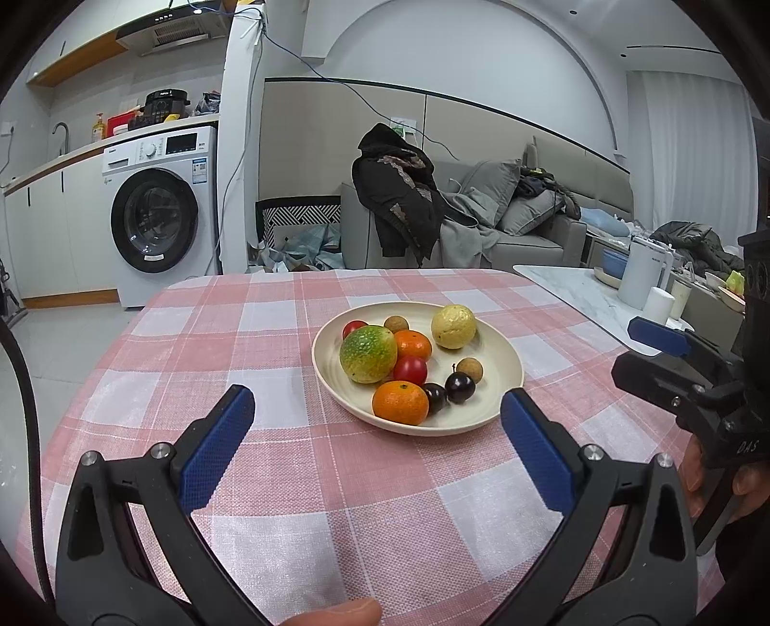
Operator: Determine whether the green-yellow round fruit at (367, 353) is narrower than 2cm.
A) Yes B) No
Robot: B
Operator: please estimate depth for the cream plate at (504, 372)
A) 16cm B) 26cm
Robot: B
Operator: Checking: how far is the green-yellow round fruit at (367, 353) from my camera right now?
A) 37cm B) 23cm C) 14cm
Robot: B
